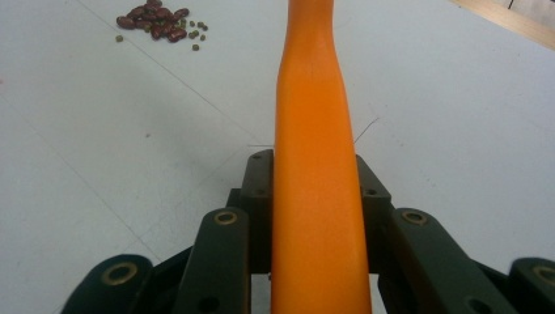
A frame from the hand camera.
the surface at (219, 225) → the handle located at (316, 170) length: 3 cm
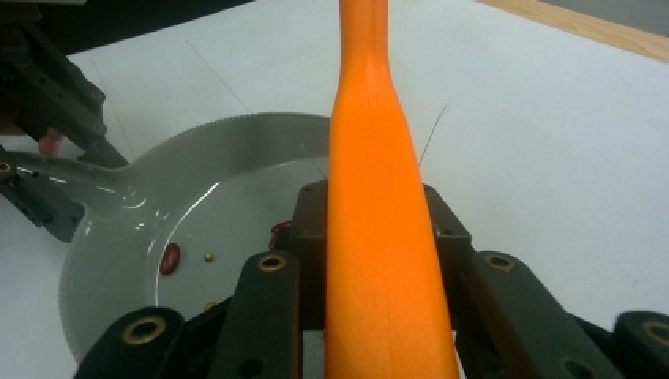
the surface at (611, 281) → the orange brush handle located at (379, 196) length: 15 cm
